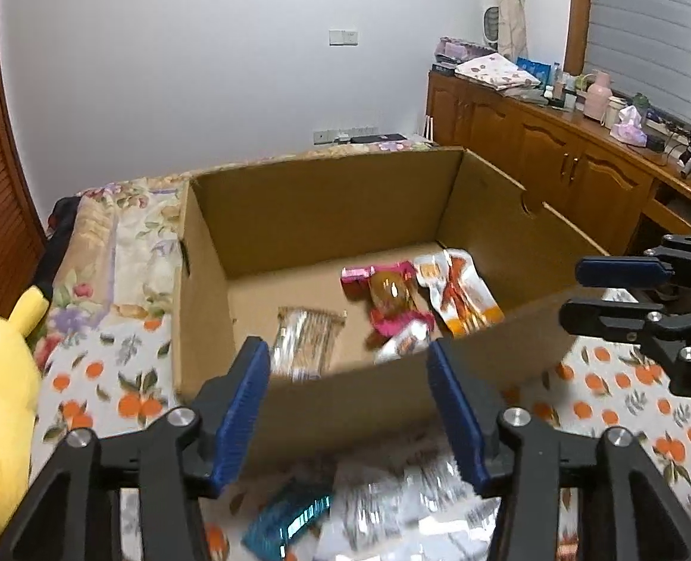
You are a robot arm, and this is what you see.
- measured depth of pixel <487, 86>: 1537 mm.
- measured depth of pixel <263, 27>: 1528 mm.
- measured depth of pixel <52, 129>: 1373 mm.
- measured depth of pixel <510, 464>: 68 mm.
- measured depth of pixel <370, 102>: 2027 mm.
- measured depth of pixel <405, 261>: 414 mm.
